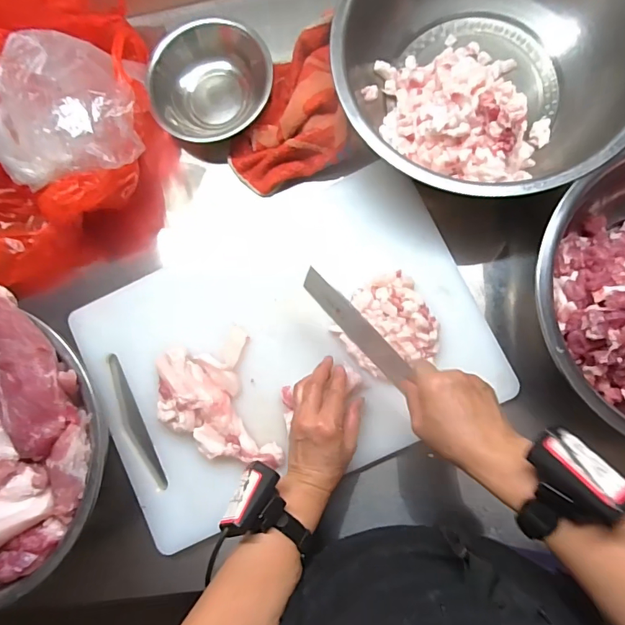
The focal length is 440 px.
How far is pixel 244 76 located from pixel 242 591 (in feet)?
1.969

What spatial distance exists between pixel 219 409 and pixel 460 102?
438 mm

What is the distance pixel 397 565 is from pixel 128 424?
0.379 meters

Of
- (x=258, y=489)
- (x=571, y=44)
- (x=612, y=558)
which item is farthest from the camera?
(x=571, y=44)

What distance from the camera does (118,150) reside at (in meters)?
0.511

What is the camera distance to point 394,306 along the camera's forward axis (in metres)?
0.526

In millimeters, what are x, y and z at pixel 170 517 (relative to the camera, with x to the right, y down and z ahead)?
(-176, 256, 522)

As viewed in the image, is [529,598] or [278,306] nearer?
[529,598]

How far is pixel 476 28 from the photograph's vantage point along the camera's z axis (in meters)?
0.609

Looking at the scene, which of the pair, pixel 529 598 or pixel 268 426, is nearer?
pixel 529 598

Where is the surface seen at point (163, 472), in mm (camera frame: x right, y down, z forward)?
(-188, 202, 533)

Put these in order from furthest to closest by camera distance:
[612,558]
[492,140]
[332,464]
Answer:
[492,140], [332,464], [612,558]

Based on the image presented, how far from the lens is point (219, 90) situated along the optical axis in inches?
24.44

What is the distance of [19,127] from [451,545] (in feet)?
1.978

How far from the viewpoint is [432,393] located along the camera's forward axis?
0.390 meters

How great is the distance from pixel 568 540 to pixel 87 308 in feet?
1.866

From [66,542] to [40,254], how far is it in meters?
0.349

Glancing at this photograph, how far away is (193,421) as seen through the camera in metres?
0.518

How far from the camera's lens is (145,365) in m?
0.549

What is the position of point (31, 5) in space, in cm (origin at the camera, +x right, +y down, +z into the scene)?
(-34.0, -36.8, 54.8)

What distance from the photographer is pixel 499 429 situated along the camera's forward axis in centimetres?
37.5

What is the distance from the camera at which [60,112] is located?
446 mm
